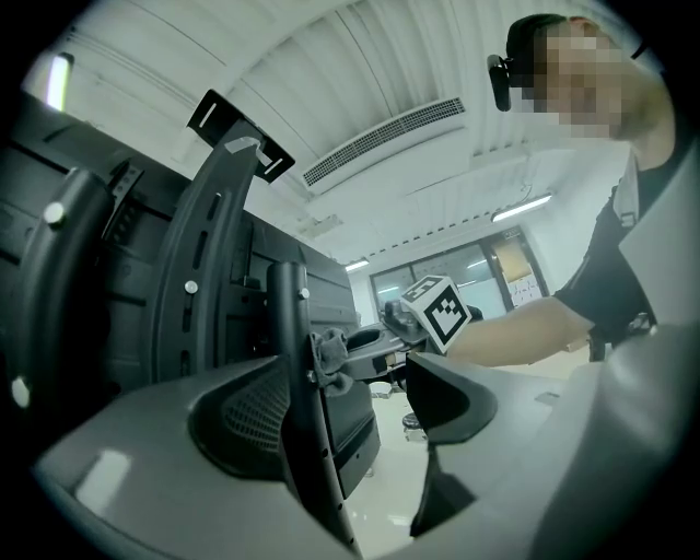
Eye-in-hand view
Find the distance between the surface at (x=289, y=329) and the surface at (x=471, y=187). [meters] 2.88
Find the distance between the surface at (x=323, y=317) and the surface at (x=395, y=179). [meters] 1.51
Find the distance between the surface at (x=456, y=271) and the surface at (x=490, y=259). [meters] 0.77
